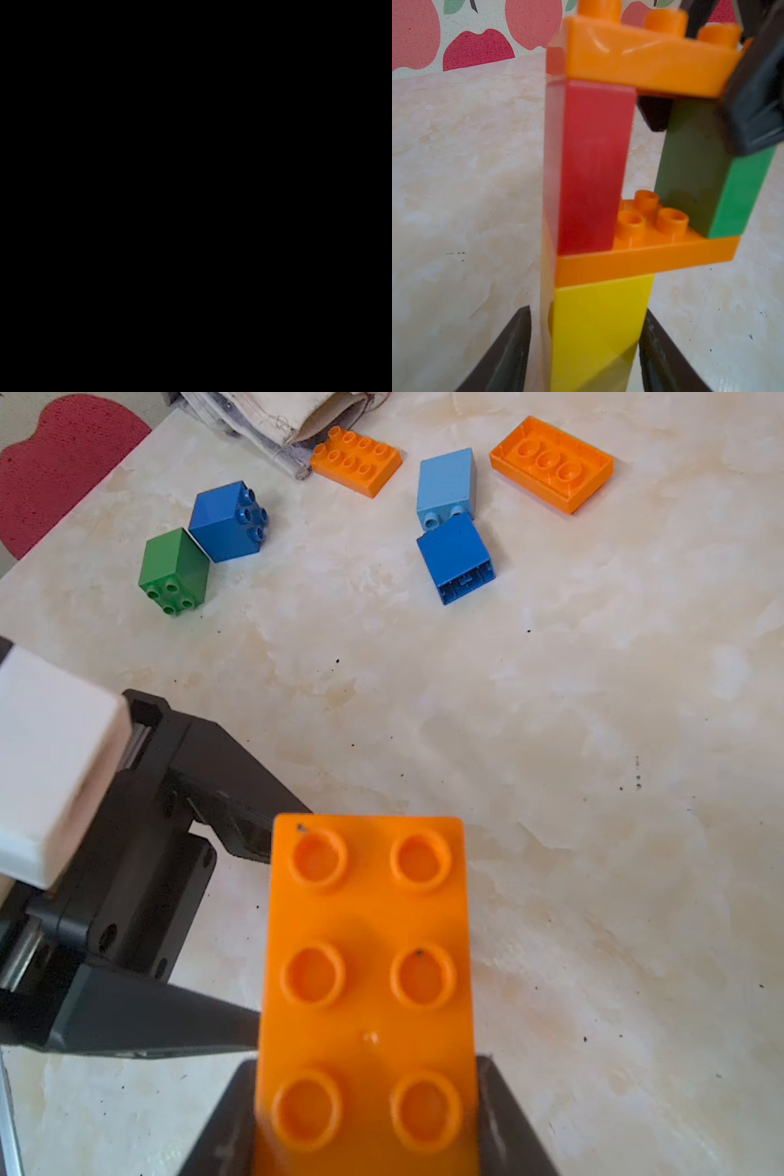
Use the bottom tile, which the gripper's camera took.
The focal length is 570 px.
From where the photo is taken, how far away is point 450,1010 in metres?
0.086

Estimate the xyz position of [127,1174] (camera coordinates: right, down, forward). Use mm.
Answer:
(-126, 173, 264)

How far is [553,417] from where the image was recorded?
13.58 inches

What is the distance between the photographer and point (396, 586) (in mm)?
339

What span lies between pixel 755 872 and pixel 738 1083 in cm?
7.1

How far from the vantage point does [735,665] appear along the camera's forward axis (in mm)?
257

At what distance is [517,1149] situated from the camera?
0.253 ft

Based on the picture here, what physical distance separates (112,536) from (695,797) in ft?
1.551

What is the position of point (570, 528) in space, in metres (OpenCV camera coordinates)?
(0.096, -0.130, 0.311)

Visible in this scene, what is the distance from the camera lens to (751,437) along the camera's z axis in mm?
295

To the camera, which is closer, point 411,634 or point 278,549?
point 411,634

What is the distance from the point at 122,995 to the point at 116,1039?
11mm

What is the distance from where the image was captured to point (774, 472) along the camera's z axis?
28.4 cm

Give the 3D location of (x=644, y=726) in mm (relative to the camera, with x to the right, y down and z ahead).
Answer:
(112, -24, 260)

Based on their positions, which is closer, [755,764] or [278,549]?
[755,764]

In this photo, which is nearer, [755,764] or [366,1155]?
[366,1155]

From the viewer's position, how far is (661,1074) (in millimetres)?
213

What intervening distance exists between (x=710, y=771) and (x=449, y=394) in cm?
29.4

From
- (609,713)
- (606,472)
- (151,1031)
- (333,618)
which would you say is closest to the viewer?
(151,1031)

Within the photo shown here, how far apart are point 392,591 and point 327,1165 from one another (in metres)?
0.304

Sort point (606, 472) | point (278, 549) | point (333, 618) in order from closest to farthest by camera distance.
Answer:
point (606, 472) → point (333, 618) → point (278, 549)

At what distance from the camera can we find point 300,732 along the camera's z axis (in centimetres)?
32.3

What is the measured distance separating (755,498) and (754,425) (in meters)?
0.045
